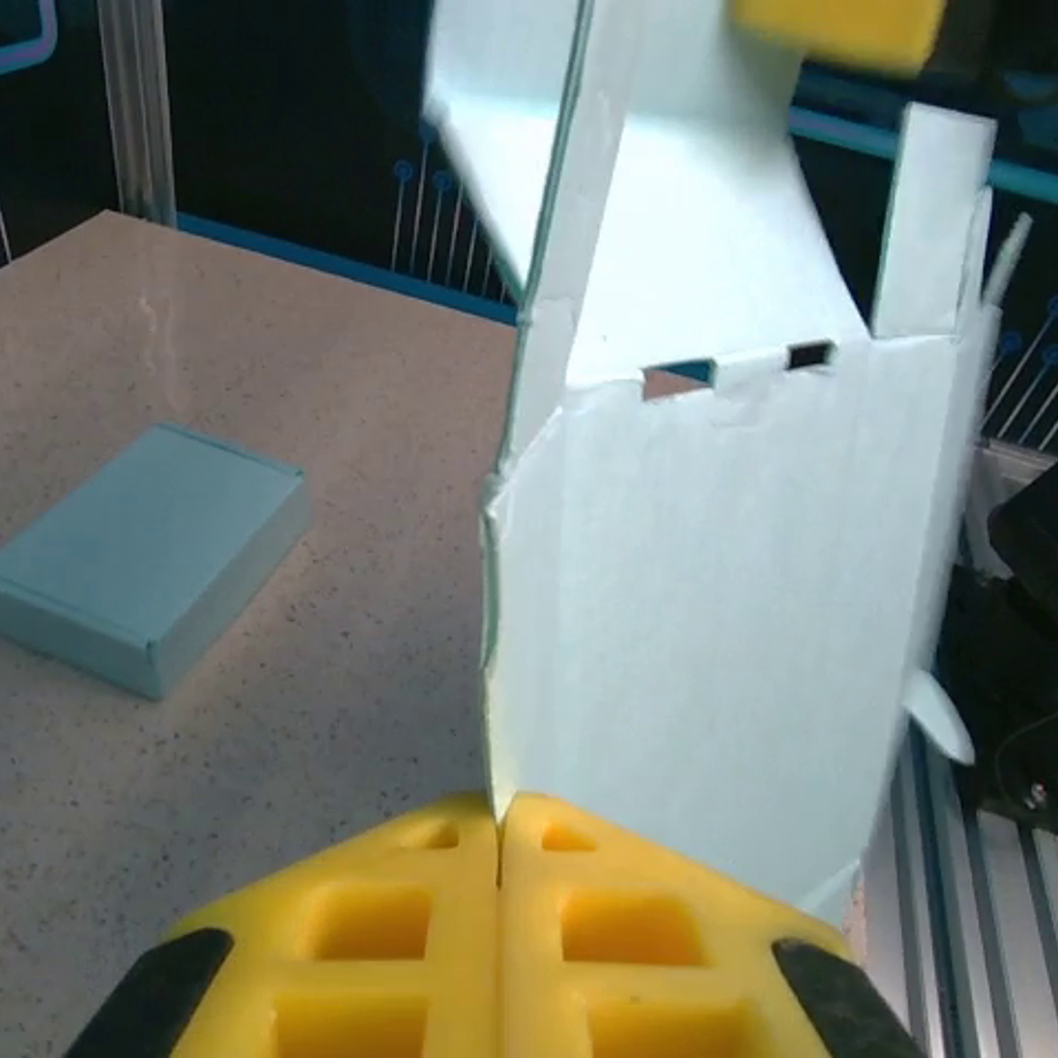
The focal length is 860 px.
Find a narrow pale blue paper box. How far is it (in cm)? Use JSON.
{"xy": [139, 567], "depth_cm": 43.3}
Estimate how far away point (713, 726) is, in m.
0.143
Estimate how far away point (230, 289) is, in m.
0.735
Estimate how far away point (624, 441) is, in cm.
12.4
